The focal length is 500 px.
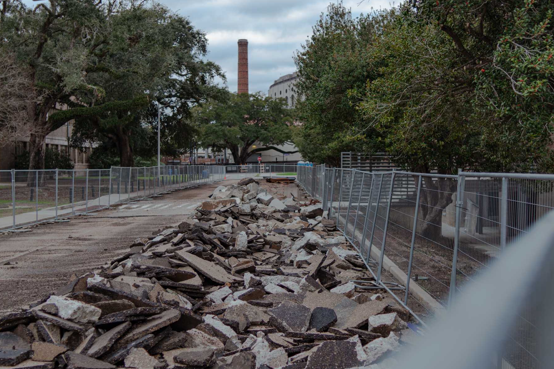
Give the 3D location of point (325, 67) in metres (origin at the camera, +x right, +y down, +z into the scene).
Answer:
(2.30, -5.56, 23.83)

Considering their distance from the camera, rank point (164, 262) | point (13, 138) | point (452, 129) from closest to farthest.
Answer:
1. point (164, 262)
2. point (452, 129)
3. point (13, 138)

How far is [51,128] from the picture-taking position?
34.1 meters

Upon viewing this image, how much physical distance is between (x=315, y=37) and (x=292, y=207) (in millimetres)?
13184

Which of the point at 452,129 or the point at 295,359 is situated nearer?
the point at 295,359

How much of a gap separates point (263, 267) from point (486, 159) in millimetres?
12918

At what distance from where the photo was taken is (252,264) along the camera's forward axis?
8976 mm

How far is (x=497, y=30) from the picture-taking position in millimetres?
11588

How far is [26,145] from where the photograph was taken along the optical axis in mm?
49715

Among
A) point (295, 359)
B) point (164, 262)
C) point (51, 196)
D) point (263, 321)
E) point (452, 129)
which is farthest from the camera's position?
point (51, 196)

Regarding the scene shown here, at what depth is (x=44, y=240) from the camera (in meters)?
14.3

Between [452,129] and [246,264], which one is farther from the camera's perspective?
[452,129]

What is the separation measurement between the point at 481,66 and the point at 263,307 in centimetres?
738

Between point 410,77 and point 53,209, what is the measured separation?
1408 cm

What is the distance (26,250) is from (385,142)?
1246 cm

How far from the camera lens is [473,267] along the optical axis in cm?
486

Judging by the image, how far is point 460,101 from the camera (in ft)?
45.4

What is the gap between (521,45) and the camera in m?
9.35

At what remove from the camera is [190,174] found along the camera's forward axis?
47093 millimetres

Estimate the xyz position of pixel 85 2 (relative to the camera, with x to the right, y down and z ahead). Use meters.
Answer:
(-11.28, -10.74, 29.21)

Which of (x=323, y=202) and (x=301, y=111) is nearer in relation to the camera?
(x=323, y=202)

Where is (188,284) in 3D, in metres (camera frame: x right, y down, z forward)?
(-1.27, 1.43, 7.19)

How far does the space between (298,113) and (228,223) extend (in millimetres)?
29431
